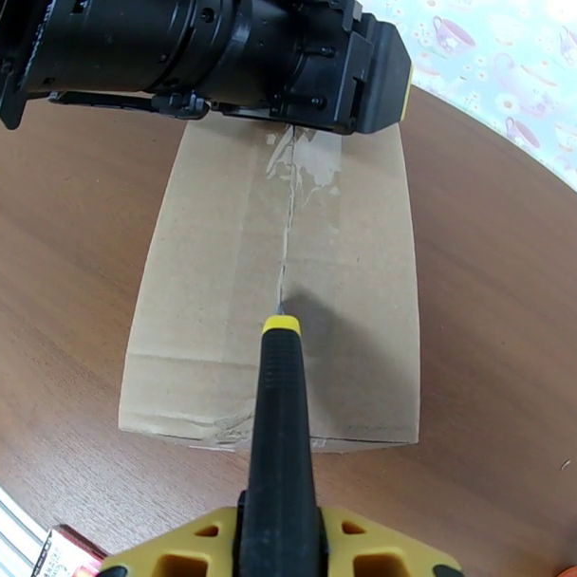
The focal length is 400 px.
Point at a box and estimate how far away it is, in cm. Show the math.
Position in the image: (278, 213)
Edges: (143, 277), (416, 294)
Size in the image = √((416 - 143)² + (294 - 277)²) = 274 px
Physical size ≈ 12.7 cm
Distance = focal length × physical size / size in the image = 400 × 12.7 / 274 = 18.5 cm
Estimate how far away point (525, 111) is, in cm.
44.5
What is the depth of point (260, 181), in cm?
19.4
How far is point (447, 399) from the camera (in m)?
0.334
